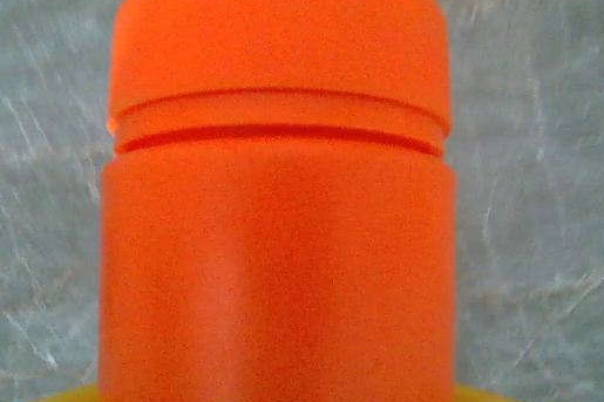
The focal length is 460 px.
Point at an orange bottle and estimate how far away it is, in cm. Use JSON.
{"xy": [278, 231], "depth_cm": 5.1}
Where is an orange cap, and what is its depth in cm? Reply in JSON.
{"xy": [276, 38], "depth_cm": 5.2}
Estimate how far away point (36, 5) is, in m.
0.10
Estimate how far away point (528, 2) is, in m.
0.09
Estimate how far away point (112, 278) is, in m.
0.06
